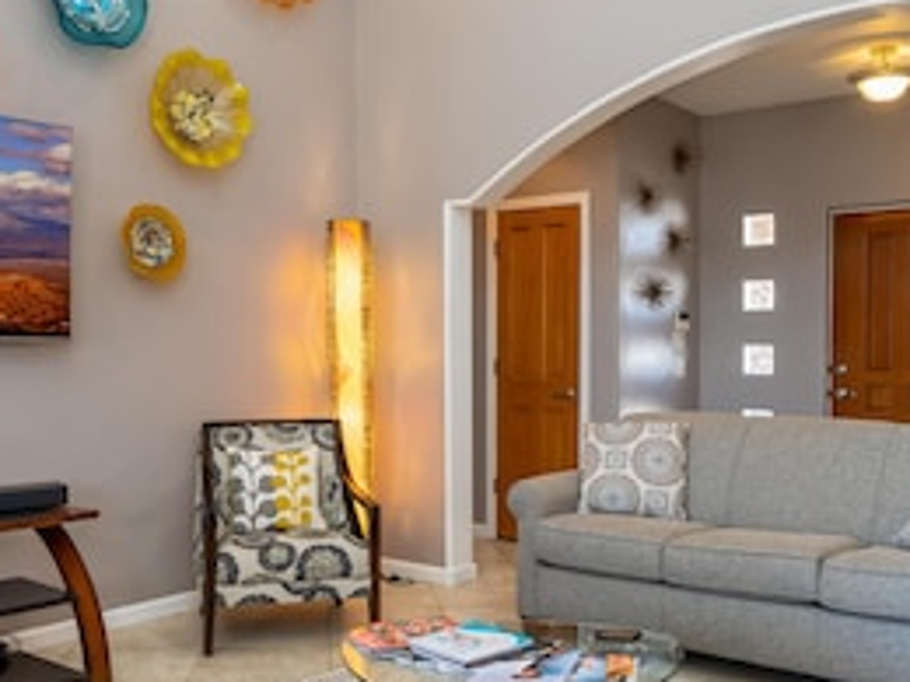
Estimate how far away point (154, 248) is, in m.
4.49
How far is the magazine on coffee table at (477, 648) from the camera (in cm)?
259.6
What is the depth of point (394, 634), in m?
2.69
